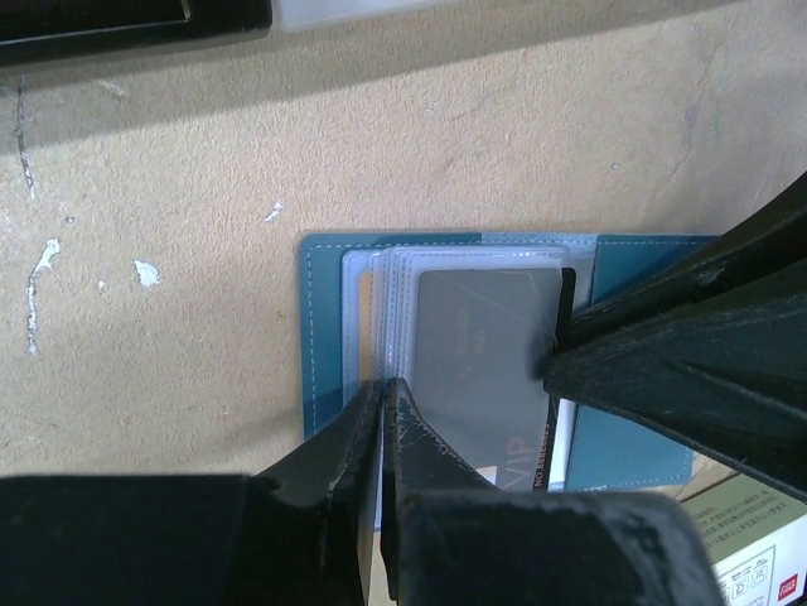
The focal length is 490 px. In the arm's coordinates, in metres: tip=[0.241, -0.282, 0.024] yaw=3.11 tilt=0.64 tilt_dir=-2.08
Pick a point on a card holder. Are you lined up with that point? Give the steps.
Card holder: pixel (325, 341)
Spot straight below the gripper: (370, 373)
Error right in the image ~ -0.014 m
Error up in the image ~ 0.014 m
Image right, in the arm's axes = (cos(yaw), sin(yaw)) = (cos(3.11), sin(3.11)) = (-1.000, 0.032)
Image up, in the arm's axes = (-sin(yaw), cos(yaw)) = (-0.032, -1.000)
Move = error right * image right + error up * image up = -0.014 * (-1.000, 0.032) + 0.014 * (-0.032, -1.000) = (0.014, -0.014) m
Goal = tip + move = (0.241, -0.282) + (0.014, -0.014) = (0.255, -0.296) m
Distance to move = sqrt(0.014**2 + (-0.014)**2) = 0.01980 m
Lined up (within 0.02 m)? 0.01980 < 0.02, so yes
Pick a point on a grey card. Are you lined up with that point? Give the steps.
Grey card: pixel (486, 368)
Spot straight below the gripper: (370, 373)
Error right in the image ~ 0.035 m
Error up in the image ~ 0.002 m
Image right, in the arm's axes = (cos(yaw), sin(yaw)) = (cos(3.11), sin(3.11)) = (-1.000, 0.032)
Image up, in the arm's axes = (-sin(yaw), cos(yaw)) = (-0.032, -1.000)
Move = error right * image right + error up * image up = 0.035 * (-1.000, 0.032) + 0.002 * (-0.032, -1.000) = (-0.035, -0.001) m
Goal = tip + move = (0.241, -0.282) + (-0.035, -0.001) = (0.206, -0.283) m
Distance to move = sqrt((-0.035)**2 + (-0.001)**2) = 0.035 m
Lined up (within 0.02 m)? 0.035 >= 0.02, so no
